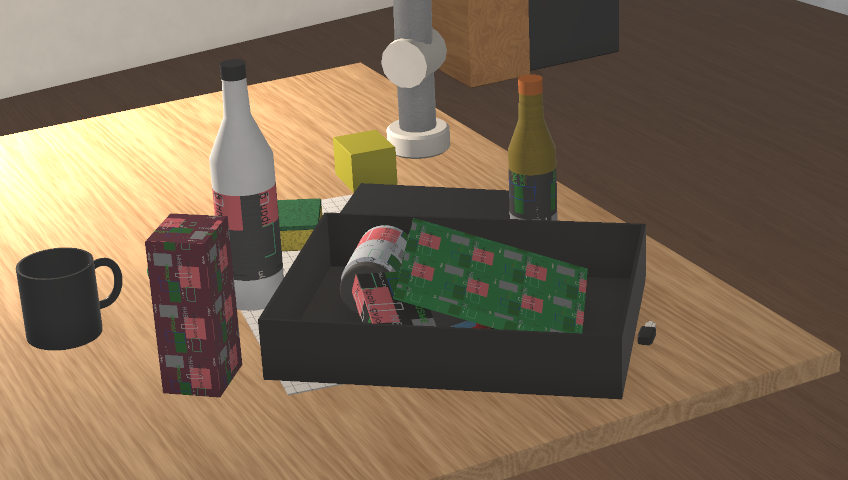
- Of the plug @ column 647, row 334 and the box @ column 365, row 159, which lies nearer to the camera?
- The plug.
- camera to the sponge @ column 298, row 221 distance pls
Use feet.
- 7.6 feet.
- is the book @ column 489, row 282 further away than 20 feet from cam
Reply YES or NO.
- NO.
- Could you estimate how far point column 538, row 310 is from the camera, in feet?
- 6.7 feet.
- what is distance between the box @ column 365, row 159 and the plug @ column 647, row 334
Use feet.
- 2.0 feet.
